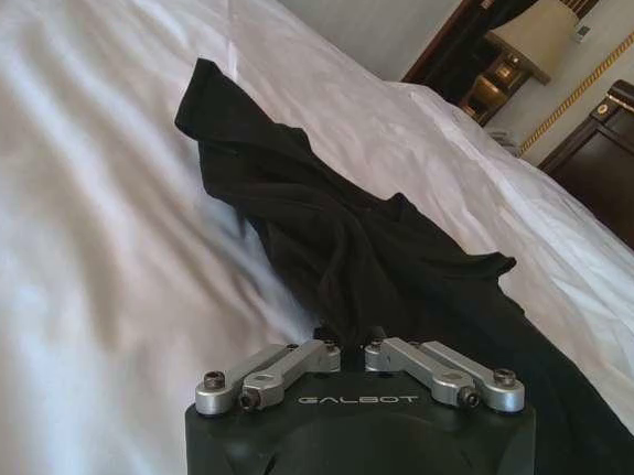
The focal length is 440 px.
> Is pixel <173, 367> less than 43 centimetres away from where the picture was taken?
Yes.
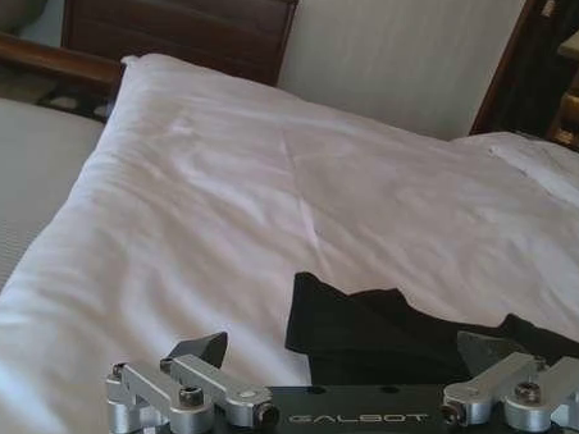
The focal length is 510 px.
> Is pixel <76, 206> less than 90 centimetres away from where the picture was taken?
Yes.
